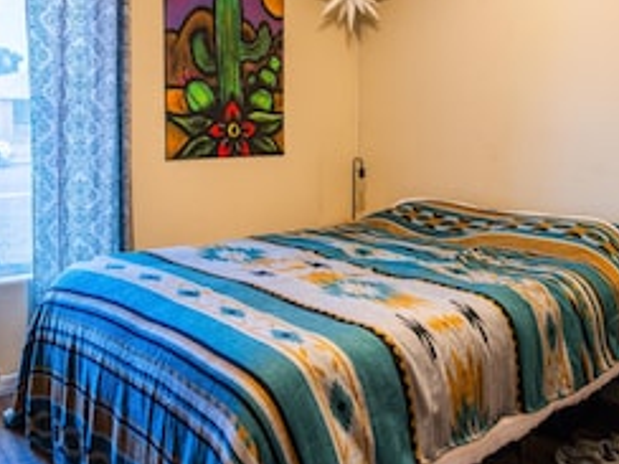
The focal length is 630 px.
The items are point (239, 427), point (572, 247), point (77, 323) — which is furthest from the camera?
point (572, 247)

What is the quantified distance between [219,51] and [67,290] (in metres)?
1.75

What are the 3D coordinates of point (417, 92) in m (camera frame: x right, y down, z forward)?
(0.68, -0.89, 3.84)

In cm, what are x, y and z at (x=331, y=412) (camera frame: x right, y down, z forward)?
(6, 44, 166)

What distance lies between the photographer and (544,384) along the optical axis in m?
2.22

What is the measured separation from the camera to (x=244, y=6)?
3630mm

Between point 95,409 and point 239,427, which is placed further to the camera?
point 95,409

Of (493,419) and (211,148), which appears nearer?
(493,419)

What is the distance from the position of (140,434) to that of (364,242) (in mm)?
1515

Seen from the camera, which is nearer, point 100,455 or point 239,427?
point 239,427

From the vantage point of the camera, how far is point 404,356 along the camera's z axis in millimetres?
1840

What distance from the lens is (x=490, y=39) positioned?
3.38m

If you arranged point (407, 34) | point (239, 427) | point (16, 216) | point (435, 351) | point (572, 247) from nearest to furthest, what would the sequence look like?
point (239, 427)
point (435, 351)
point (572, 247)
point (16, 216)
point (407, 34)

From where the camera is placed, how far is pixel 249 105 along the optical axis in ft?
12.3

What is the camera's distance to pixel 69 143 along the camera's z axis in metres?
3.12

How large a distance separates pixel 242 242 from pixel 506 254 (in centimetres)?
122

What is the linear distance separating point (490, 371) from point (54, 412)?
1.57 m

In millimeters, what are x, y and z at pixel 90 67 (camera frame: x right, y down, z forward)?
(-1086, -838, 3121)

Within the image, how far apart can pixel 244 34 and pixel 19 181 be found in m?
1.47

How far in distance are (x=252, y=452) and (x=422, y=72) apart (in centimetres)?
283

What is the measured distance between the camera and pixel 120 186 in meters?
3.29

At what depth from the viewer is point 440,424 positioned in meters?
1.90

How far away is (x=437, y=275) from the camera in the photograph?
2.45 metres
